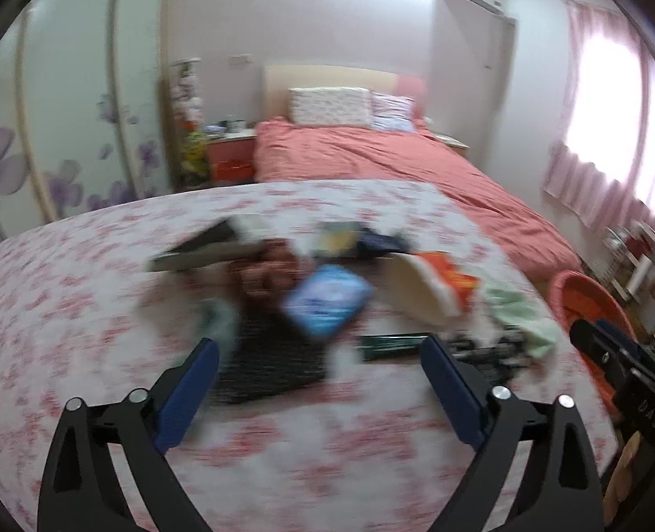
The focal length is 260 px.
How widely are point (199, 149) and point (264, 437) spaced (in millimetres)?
2281

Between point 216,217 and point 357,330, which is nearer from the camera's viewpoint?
point 357,330

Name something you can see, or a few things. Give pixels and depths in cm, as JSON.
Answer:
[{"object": "floral tabletop", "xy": [109, 296], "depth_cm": 22.7}]

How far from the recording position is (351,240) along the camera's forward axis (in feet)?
0.901

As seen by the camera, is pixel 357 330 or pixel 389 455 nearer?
pixel 389 455

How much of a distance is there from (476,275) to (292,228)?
0.818ft

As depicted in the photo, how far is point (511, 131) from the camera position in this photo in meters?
2.168

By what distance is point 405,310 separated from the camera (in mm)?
248

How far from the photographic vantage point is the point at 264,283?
0.212m

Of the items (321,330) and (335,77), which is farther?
(335,77)

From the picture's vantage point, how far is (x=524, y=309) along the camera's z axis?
24.3cm

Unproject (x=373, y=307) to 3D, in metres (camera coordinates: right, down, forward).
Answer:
(0.045, 0.040, 0.252)

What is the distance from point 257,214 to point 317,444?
1.011 ft

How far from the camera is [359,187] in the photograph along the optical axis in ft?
1.518

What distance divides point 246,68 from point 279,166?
1.323 metres

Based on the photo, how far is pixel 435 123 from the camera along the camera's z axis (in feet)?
7.697

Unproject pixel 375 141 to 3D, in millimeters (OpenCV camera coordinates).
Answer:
(342, -878, 1700)

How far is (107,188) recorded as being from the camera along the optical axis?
104.5 cm
